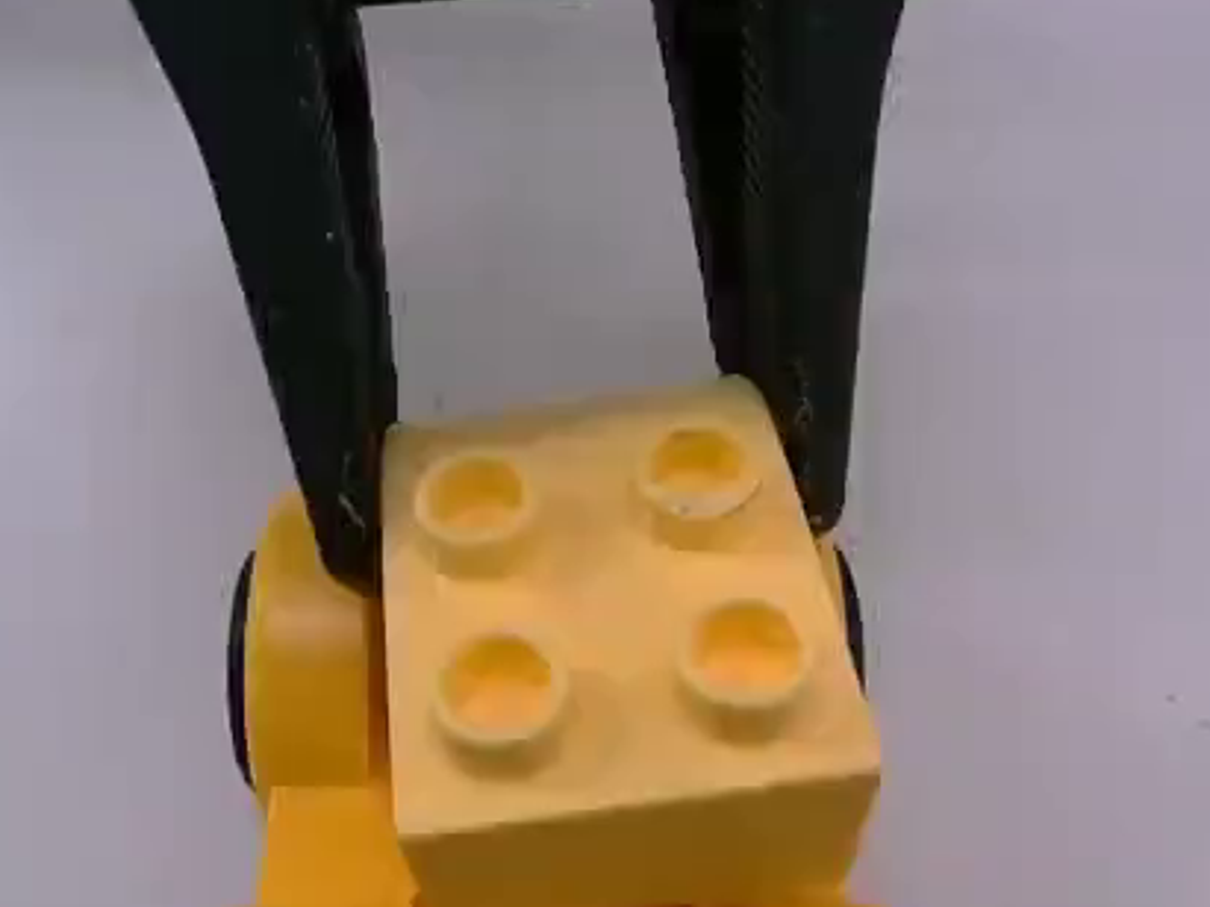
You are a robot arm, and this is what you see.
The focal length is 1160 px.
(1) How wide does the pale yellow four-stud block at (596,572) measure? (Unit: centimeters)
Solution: 3.3 cm
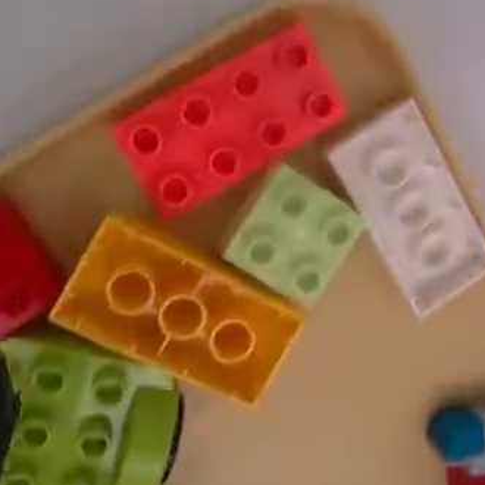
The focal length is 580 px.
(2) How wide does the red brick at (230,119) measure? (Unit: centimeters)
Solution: 3.1 cm
